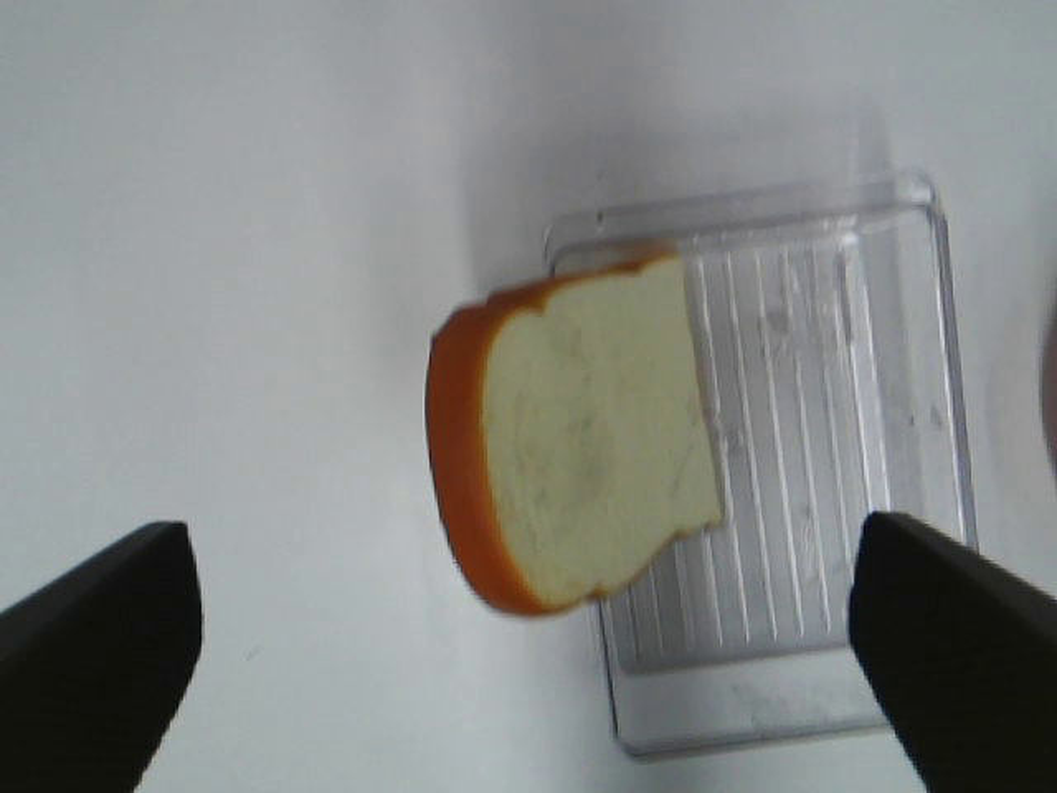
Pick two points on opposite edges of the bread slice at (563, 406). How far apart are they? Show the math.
Physical size ≈ 9.2 cm
Endpoints: (543, 284), (595, 595)
Size in pixels = √((595 − 543)² + (595 − 284)²) = 315 px
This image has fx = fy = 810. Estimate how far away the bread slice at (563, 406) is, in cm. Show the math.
Depth = focal length × physical size / size in pixels = 810 × 9.2 / 315 = 23.7 cm
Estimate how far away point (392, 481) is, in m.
0.33
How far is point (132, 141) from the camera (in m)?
0.31
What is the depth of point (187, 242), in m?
0.32
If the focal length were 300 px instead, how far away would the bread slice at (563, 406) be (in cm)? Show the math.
Depth = focal length × physical size / size in pixels = 300 × 9.2 / 315 = 8.8 cm
